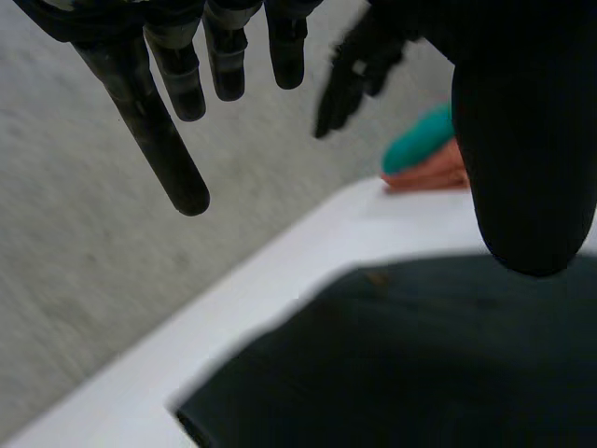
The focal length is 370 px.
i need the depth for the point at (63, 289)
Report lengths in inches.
about 20.5in
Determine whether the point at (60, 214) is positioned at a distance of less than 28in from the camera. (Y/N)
Y
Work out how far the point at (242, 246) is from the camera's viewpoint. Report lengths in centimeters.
about 70.7cm
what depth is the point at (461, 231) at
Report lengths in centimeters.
about 38.3cm
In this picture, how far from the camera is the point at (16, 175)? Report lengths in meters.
about 0.500m
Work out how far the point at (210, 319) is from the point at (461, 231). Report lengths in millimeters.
about 343mm
